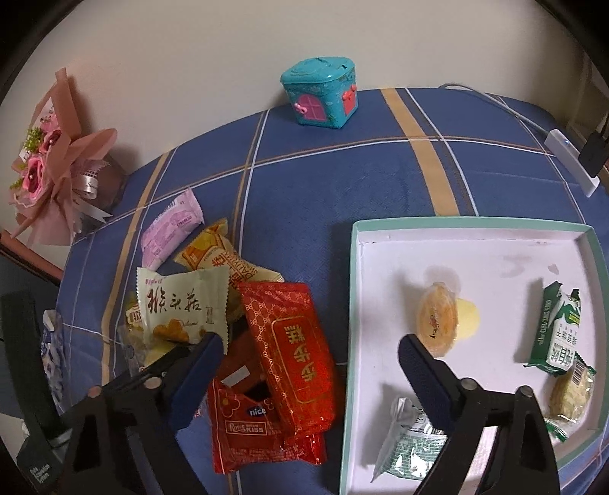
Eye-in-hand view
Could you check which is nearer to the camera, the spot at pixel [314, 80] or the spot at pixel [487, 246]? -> The spot at pixel [487, 246]
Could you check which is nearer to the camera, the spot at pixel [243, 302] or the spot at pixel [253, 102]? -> The spot at pixel [243, 302]
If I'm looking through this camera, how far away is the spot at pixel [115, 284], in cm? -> Approx. 27.4 centimeters
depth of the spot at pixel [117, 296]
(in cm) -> Approx. 26.3 centimeters
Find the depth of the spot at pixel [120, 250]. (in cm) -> Approx. 30.1 centimeters
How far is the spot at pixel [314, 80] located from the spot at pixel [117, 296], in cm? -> Approx. 39.3 centimeters
